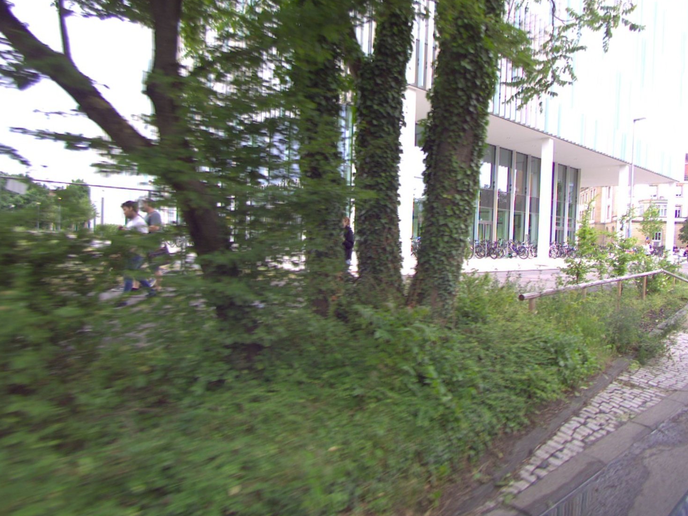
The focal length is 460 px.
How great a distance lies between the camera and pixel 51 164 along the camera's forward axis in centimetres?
238

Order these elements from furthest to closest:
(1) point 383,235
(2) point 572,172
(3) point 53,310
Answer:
(2) point 572,172 → (1) point 383,235 → (3) point 53,310

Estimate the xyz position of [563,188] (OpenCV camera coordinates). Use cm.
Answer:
(2030, -617, 4285)

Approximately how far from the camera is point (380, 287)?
4.72m

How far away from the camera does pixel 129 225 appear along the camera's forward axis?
3580 millimetres

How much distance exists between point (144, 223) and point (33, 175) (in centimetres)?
154

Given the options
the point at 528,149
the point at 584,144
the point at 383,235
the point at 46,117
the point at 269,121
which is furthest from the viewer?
the point at 528,149

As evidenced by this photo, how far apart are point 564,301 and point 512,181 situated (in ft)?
105

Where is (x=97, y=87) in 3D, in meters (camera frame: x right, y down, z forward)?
(-1.18, -0.79, 2.21)

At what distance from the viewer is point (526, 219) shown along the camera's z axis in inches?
1503

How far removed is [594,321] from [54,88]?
6.07m

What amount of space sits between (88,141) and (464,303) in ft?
13.7

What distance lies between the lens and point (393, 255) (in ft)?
17.2

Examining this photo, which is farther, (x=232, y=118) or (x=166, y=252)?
(x=166, y=252)

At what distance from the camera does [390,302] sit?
4.72 meters

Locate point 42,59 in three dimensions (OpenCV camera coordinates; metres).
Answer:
(-1.27, -0.81, 1.94)

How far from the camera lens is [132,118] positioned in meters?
2.69

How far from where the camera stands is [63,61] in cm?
200

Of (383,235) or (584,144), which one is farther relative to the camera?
(584,144)

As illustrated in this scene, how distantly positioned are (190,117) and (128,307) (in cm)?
133

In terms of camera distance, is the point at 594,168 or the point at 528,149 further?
the point at 594,168

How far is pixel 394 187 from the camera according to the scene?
5.36m

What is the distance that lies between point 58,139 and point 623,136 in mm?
44031
